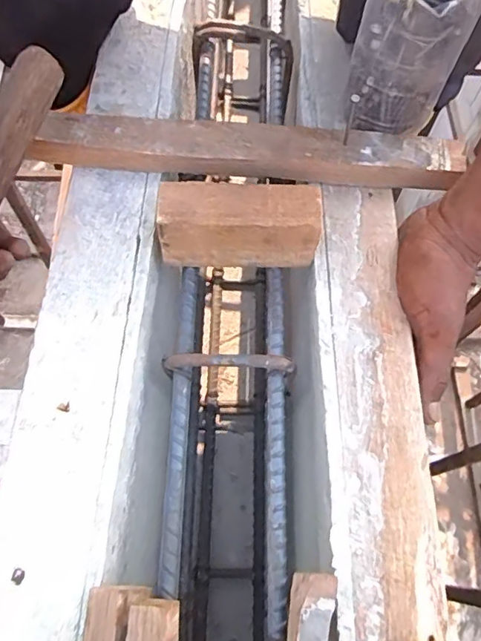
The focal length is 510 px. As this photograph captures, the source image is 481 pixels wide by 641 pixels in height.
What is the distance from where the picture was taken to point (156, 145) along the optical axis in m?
0.349

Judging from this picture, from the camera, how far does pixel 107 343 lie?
0.312 metres

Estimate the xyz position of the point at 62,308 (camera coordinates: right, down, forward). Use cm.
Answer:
(-11.2, -0.8, 32.1)

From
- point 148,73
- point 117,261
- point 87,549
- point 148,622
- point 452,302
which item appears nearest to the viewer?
point 148,622

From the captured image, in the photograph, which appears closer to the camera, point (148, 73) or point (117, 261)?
point (117, 261)

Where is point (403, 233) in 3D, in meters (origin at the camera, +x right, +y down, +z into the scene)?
(0.109, -0.058, 0.342)

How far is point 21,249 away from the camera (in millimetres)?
339

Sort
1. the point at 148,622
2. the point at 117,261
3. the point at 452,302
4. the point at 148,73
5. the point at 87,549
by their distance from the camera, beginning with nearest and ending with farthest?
the point at 148,622 < the point at 87,549 < the point at 452,302 < the point at 117,261 < the point at 148,73

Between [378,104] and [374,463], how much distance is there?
235 mm

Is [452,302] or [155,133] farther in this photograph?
[155,133]

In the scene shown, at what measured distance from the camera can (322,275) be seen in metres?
0.338

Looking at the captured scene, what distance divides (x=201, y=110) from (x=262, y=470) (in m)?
0.333

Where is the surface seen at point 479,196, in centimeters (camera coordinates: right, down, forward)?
(13.9, -7.2, 29.8)

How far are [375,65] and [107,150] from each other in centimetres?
18.7

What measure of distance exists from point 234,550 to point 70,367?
29.1 centimetres

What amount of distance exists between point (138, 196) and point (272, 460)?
20.0 centimetres

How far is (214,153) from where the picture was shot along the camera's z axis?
350 millimetres

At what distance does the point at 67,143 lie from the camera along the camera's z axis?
355 mm

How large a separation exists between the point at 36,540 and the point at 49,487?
0.088 ft

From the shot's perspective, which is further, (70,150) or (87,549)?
(70,150)

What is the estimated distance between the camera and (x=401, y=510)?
0.279 meters

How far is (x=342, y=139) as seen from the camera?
0.353 meters

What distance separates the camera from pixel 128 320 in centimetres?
31.8
